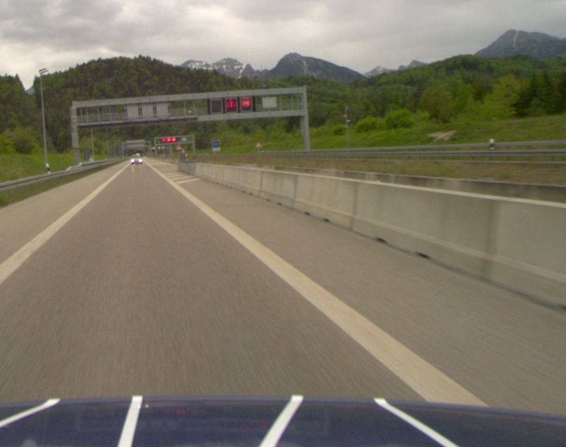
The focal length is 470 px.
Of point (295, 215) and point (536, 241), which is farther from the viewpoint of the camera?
point (295, 215)

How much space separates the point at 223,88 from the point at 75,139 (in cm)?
2032

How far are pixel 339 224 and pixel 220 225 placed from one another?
2.59 meters

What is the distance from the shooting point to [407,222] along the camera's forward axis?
25.4 ft

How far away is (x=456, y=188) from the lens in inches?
421

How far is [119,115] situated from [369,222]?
176 feet

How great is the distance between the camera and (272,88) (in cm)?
6220

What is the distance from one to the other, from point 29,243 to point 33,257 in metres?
1.34

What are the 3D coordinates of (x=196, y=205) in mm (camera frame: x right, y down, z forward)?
(-2812, -551, 14992)

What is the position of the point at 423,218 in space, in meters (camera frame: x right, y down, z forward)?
(1.73, -0.12, 7.31)

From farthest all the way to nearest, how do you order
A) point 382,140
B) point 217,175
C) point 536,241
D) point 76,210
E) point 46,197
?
point 382,140
point 217,175
point 46,197
point 76,210
point 536,241

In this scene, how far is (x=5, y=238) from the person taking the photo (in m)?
8.89

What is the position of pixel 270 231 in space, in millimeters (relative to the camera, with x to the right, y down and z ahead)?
(-381, 144, 10207)

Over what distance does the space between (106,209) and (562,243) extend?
1144 centimetres

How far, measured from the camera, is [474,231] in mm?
6369

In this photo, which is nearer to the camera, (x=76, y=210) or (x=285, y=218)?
(x=285, y=218)

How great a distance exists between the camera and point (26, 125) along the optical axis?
59.7m

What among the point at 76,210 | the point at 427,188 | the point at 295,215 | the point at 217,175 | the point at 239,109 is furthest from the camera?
the point at 239,109

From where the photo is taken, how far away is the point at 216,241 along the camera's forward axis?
8.93m

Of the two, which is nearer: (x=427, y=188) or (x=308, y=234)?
(x=308, y=234)

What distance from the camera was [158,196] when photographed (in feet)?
58.7

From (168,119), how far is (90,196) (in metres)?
43.0

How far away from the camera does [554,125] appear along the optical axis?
37431 mm
